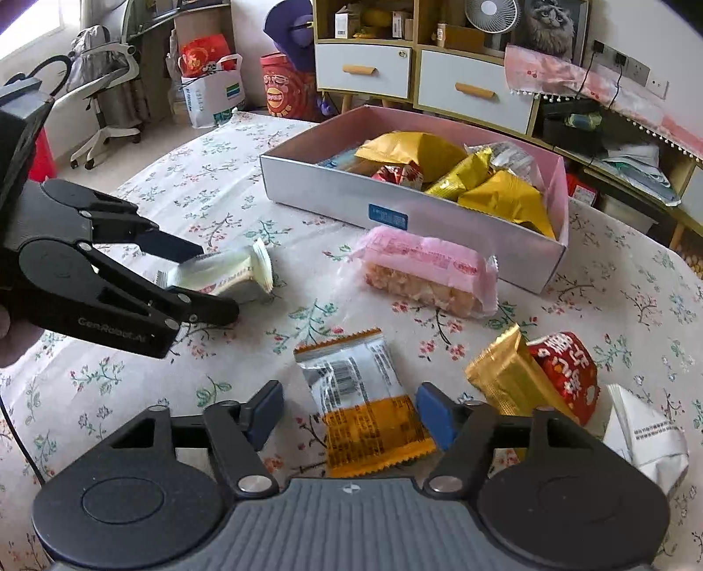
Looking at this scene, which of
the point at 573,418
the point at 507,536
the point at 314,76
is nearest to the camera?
the point at 507,536

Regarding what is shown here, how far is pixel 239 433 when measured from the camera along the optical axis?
3.05 inches

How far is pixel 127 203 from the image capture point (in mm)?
181

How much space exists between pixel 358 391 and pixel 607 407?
0.517ft

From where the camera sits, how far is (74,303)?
9.2cm

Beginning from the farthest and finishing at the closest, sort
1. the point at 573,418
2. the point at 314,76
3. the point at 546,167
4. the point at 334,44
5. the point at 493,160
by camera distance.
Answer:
the point at 314,76, the point at 334,44, the point at 546,167, the point at 493,160, the point at 573,418

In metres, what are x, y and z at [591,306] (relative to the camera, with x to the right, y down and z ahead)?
(0.181, -0.003, 0.201)

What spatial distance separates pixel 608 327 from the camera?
188 mm

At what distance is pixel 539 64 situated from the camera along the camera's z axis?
0.602 meters

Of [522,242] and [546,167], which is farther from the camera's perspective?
[546,167]

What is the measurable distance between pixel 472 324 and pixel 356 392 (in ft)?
0.304

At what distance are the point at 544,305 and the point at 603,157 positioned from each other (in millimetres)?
871

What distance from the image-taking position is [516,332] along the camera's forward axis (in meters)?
0.147

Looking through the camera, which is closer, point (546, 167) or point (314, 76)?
point (546, 167)

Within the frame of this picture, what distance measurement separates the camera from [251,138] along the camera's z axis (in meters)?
0.402

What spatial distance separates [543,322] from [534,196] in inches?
3.38

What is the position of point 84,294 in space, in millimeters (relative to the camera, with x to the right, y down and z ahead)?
(-108, -7, 98)

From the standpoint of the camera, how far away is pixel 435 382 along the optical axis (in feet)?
0.546

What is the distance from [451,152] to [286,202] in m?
0.159

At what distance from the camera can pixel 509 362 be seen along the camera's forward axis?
142 mm

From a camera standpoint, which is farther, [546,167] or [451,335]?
[546,167]

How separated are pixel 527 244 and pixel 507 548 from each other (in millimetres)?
189

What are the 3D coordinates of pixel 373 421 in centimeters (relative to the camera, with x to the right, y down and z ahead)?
(0.9, 4.6, 12.9)
